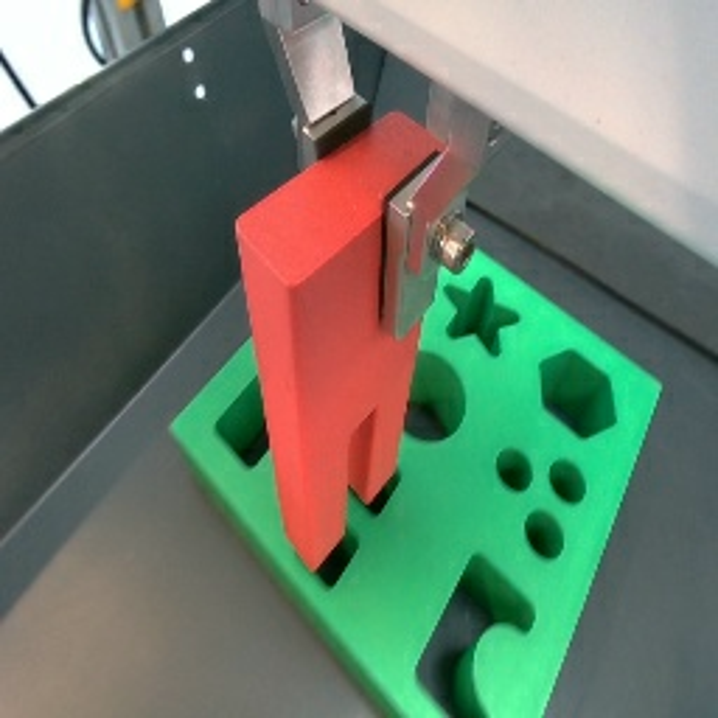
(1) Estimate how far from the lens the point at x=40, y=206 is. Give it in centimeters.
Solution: 25.4 centimeters
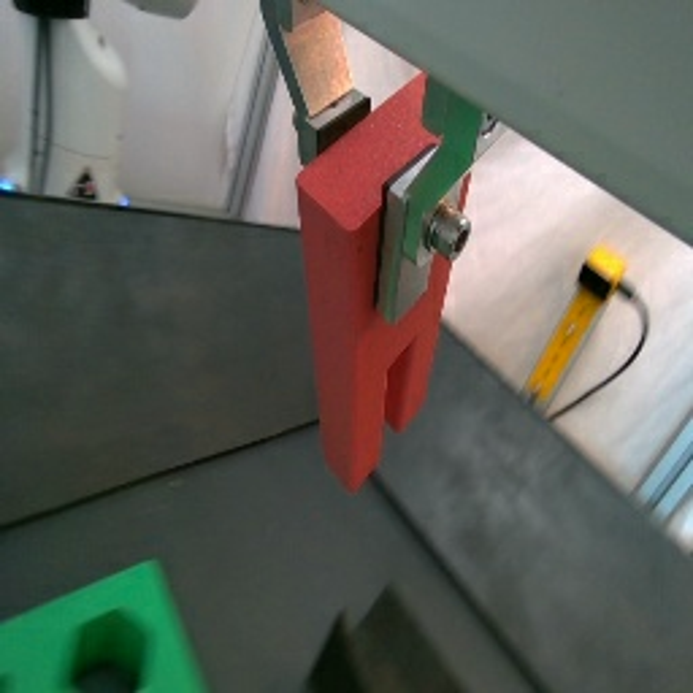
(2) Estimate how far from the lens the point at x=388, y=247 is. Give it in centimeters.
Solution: 12.6 centimeters
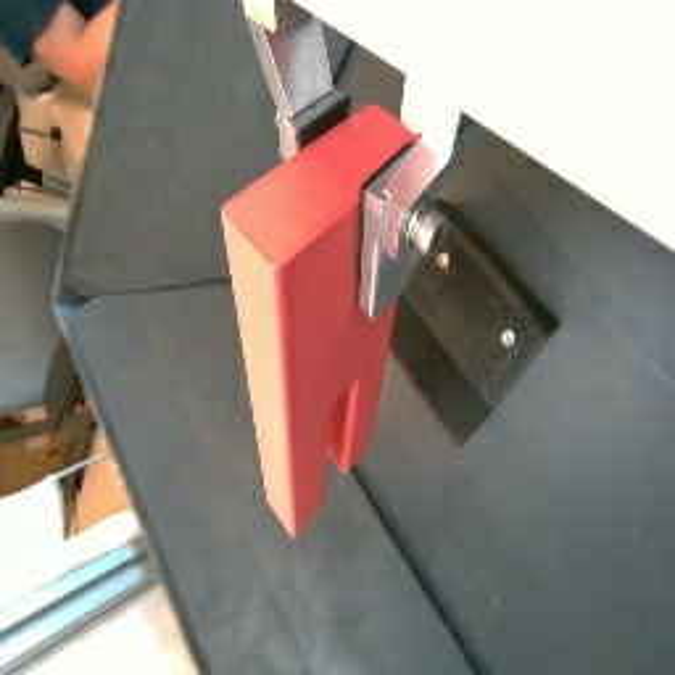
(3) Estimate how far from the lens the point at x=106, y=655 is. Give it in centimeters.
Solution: 43.7 centimeters
